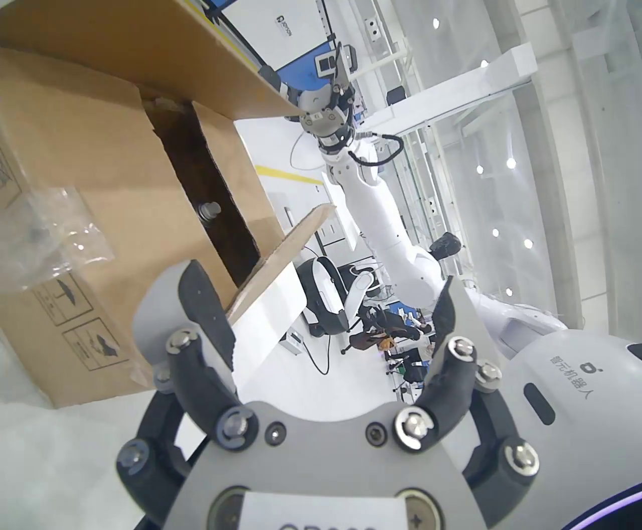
<question>Depth estimate for the spot at pixel (548, 179), please.
(A) 7.4 meters (B) 4.4 meters</question>
<answer>B</answer>
<question>Depth estimate for the spot at pixel (275, 198), please.
(A) 2.5 meters (B) 11.3 meters (C) 5.3 meters (D) 1.2 meters</question>
<answer>A</answer>
<question>Please give distance of the spot at pixel (548, 179) from the spot at pixel (447, 48).
(A) 3.4 meters (B) 5.3 meters</question>
<answer>A</answer>
<question>I'd like the distance from the camera to the spot at pixel (447, 48).
(A) 6.9 meters (B) 4.7 meters</question>
<answer>B</answer>
<question>What's the length of the vector from the spot at pixel (475, 129) to the spot at pixel (167, 171)?
(A) 5.0 meters (B) 3.5 meters (C) 7.2 meters</question>
<answer>C</answer>
<question>Looking at this photo, what's the depth of the spot at pixel (327, 304)?
(A) 2.0 meters (B) 3.5 meters (C) 6.2 meters</question>
<answer>A</answer>
